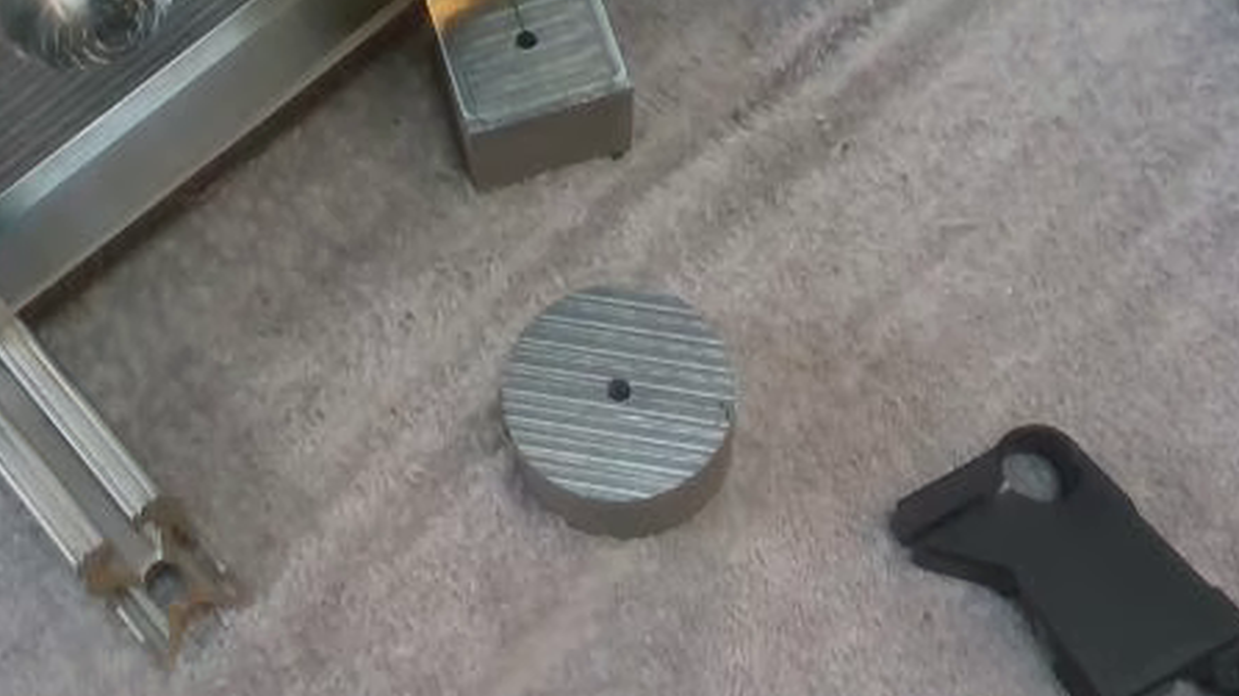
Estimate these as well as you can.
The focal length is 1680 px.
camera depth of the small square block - 39 centimeters
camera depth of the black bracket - 34 centimeters
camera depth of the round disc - 35 centimeters
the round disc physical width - 5 centimeters
